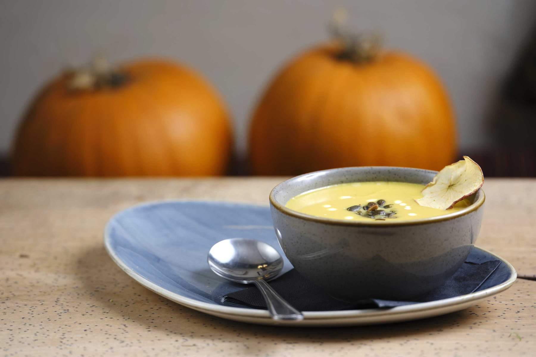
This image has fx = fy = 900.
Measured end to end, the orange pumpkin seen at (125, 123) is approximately 9.8 in.
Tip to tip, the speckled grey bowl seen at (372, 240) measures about 4.4 in.
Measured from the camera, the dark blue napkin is 21.3 in away.
